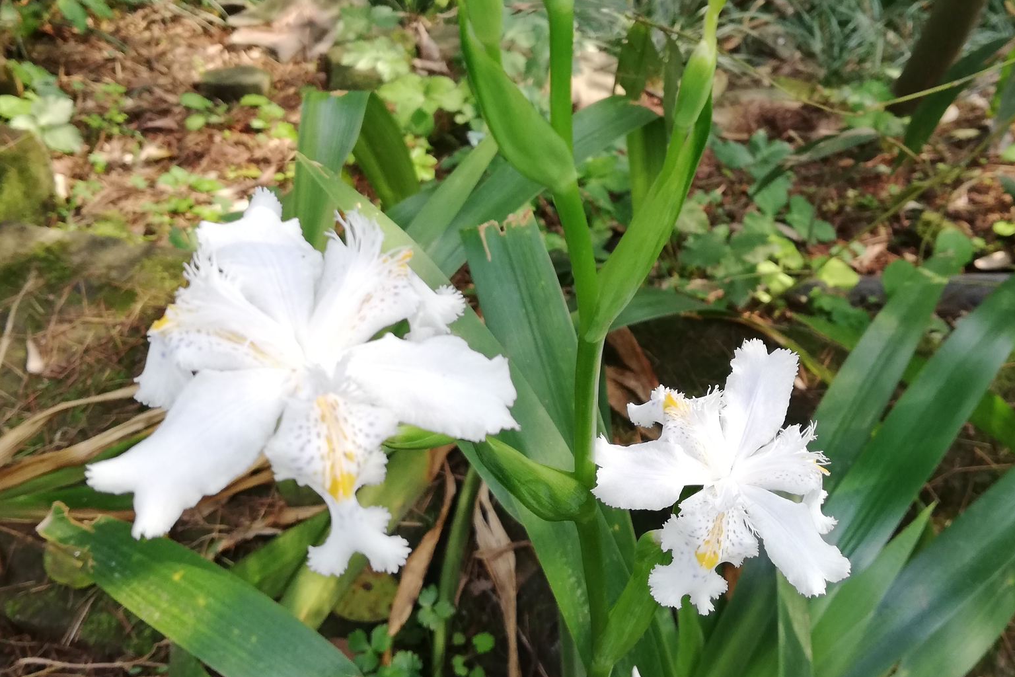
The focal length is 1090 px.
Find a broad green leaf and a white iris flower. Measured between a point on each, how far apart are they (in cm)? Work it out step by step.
Broad green leaf: at (291, 673), depth ~ 20.9 cm
White iris flower: at (300, 375), depth ~ 16.0 cm
Difference across the image ~ 6.4 cm
Depth difference = 20.9 - 16.0 = 4.9 cm
Total distance = sqrt(difference across the image**2 + depth difference**2) = sqrt(6.4**2 + 4.9**2) = 8.1 cm
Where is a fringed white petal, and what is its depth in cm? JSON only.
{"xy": [195, 445], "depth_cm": 15.2}
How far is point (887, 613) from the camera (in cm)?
24.6
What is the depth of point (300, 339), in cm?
16.6
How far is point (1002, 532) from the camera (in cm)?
24.3
